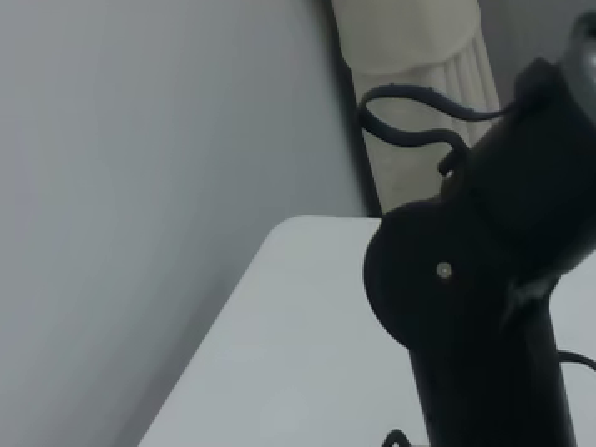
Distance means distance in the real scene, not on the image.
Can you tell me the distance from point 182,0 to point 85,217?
27.7cm

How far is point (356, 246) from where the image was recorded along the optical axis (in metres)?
1.02

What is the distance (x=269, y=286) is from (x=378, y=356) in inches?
6.39

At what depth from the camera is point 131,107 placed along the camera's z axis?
3.263 ft

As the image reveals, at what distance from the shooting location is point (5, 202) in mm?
834

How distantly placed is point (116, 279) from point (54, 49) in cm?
21.9

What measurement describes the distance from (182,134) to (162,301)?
17.7cm

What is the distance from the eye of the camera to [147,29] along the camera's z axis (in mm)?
1020

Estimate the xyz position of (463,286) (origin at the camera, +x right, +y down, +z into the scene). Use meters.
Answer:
(0.063, 0.024, 0.386)

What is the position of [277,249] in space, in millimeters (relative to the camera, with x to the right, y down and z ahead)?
(-21, 27, 1053)

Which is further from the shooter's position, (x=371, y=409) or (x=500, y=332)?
(x=371, y=409)

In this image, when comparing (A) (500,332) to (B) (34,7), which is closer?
(A) (500,332)

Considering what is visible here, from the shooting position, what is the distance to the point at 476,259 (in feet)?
1.25

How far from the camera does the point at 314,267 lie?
1012mm

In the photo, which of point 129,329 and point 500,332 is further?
point 129,329

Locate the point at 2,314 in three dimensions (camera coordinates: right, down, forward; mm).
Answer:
(-235, 73, 828)

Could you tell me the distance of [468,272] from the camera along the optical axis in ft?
1.26

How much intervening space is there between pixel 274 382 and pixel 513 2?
91.4cm

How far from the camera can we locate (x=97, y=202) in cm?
94.8

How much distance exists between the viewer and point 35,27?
0.87 m

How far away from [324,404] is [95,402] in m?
0.23
